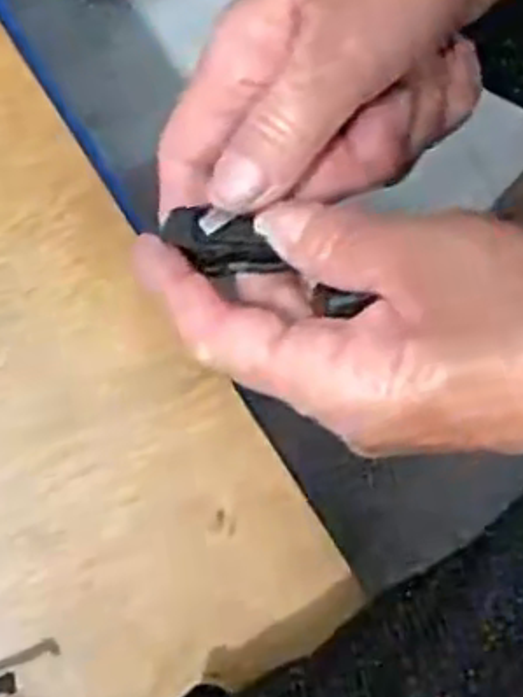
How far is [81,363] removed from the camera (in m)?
0.34

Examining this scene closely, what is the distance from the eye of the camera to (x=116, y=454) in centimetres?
33.2

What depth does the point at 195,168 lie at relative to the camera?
0.28 metres

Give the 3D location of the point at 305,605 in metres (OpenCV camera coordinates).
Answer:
(0.013, 0.080, 0.328)

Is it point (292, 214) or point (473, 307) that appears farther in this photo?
point (292, 214)

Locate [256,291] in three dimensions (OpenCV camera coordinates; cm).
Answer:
(-0.2, -1.7, 28.9)

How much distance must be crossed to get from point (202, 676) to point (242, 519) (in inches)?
1.91

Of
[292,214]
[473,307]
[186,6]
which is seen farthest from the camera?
[186,6]

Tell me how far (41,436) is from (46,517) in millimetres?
26

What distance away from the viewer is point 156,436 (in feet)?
1.10

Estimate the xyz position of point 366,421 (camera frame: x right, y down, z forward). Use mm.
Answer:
(25, 17, 248)

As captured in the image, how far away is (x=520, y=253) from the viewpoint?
9.49 inches

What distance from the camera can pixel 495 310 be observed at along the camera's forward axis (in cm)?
23.6

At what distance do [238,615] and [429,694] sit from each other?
70 mm

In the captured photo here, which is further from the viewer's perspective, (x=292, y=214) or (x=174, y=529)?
(x=174, y=529)

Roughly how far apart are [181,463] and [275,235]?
97 mm

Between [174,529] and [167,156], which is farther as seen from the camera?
[174,529]

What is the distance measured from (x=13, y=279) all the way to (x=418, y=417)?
0.522 ft

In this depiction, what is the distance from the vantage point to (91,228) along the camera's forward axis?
34.3cm

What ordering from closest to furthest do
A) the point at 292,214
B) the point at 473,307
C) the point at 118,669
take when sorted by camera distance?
the point at 473,307 < the point at 292,214 < the point at 118,669

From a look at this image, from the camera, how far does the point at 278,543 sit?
33.0 centimetres

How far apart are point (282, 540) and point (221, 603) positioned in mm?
28

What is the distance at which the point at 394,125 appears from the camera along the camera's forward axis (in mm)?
271
